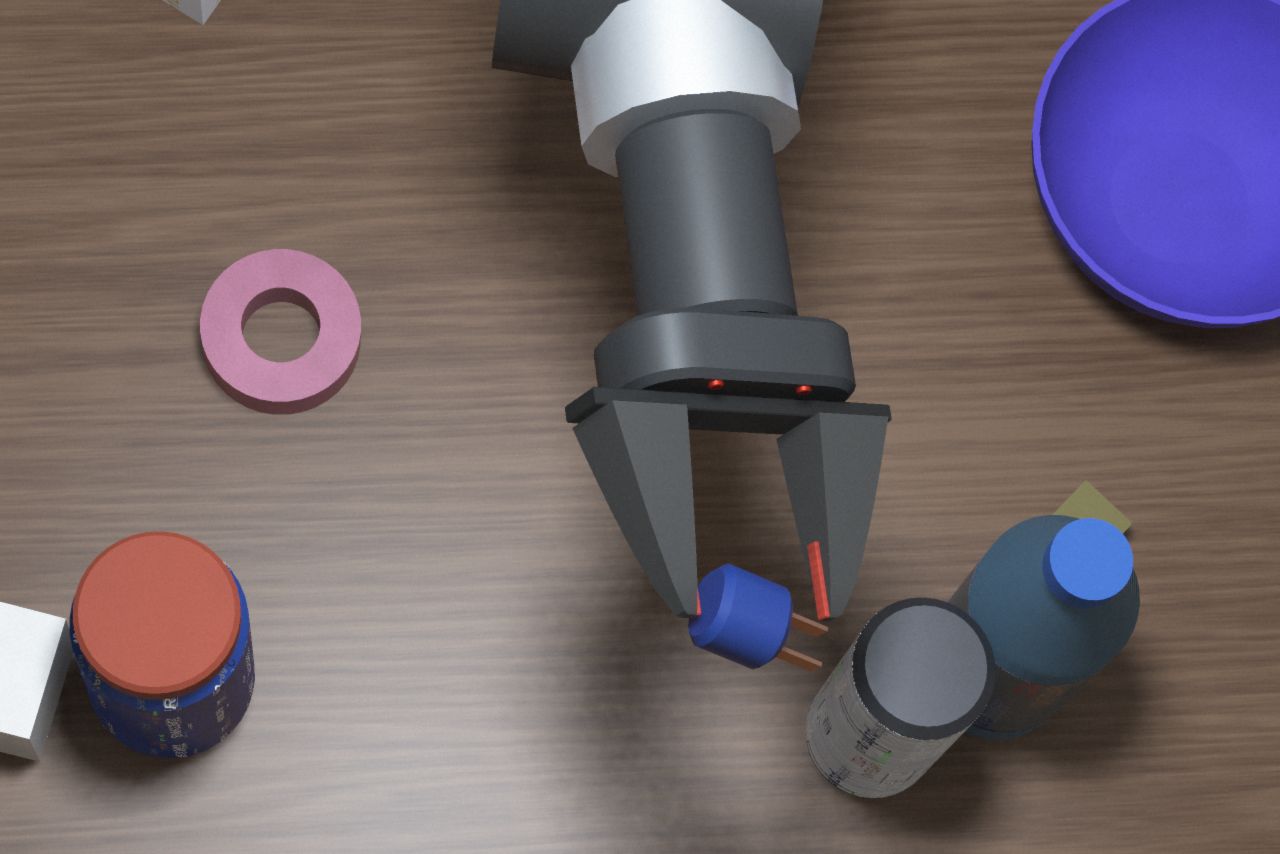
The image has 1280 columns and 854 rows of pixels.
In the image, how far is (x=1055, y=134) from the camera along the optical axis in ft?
4.532

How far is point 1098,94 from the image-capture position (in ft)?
4.585

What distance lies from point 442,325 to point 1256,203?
0.351 metres

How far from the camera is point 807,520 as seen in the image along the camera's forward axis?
3.591ft

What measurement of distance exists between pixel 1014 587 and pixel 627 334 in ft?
0.700

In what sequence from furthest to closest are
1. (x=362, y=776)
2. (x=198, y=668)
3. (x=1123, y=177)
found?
(x=1123, y=177)
(x=362, y=776)
(x=198, y=668)

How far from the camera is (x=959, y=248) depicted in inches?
54.85

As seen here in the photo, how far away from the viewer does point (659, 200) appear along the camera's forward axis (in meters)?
1.090

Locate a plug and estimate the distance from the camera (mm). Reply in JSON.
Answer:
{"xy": [748, 619], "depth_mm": 1051}

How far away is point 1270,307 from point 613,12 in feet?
1.256

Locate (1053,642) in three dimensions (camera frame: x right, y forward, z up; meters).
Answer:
(0.150, 1.201, -0.078)

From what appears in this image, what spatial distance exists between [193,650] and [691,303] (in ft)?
0.804

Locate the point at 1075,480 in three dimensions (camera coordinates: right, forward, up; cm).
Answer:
(18.1, 136.9, -2.2)

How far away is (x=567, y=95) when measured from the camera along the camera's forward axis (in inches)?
54.98

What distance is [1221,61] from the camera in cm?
140.3

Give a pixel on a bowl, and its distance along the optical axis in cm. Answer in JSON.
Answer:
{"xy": [1168, 157], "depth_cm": 140.9}

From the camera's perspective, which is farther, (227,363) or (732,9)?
(227,363)

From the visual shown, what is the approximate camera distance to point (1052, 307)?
54.70 inches

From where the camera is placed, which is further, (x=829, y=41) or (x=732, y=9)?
(x=829, y=41)
